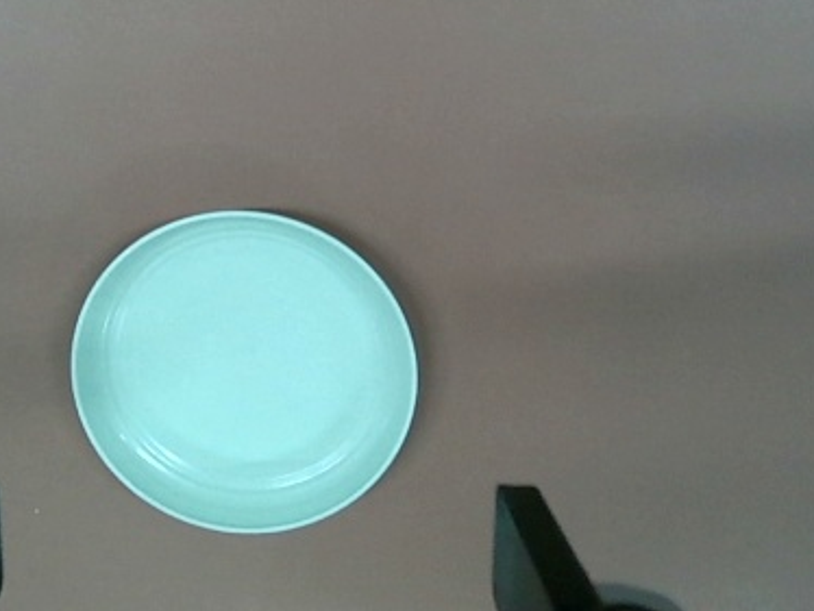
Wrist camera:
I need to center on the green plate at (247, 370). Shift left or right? left
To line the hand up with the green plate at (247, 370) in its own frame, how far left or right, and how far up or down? left by 2.4 cm, down by 8.2 cm
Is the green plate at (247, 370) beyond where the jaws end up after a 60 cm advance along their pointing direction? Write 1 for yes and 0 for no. 0
